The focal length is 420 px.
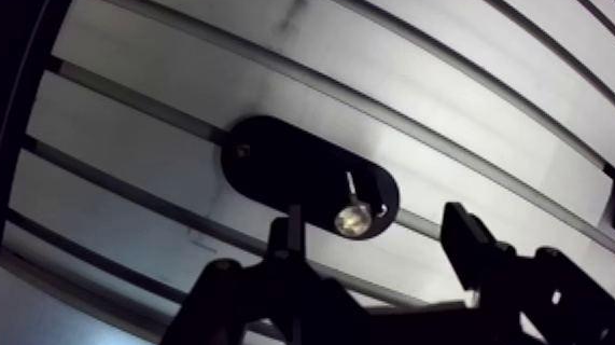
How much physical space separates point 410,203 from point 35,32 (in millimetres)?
250

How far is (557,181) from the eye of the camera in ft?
0.835

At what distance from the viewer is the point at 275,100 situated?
0.222 m

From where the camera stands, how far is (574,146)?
261 mm

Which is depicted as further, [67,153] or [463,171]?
[463,171]

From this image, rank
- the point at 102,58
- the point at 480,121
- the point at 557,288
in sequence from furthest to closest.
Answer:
the point at 480,121 → the point at 102,58 → the point at 557,288

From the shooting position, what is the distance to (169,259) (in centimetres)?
23.0

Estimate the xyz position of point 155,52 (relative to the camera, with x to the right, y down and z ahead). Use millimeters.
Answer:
(-83, -66, 210)

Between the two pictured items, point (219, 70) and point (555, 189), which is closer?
point (219, 70)

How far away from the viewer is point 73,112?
0.685 feet

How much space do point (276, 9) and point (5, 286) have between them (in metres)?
0.240

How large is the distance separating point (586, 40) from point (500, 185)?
0.131 metres

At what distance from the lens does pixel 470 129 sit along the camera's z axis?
0.239 metres

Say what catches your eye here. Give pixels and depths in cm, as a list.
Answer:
- black oval plate (279, 164): 21.6 cm
- slotted aluminium table (172, 46): 21.0 cm
- small silver bolt (353, 218): 18.5 cm

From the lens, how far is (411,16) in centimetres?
22.2

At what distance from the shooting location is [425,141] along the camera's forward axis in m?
0.244

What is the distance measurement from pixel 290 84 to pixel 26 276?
0.203 metres

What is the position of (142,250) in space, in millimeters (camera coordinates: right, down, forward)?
(-97, 46, 227)
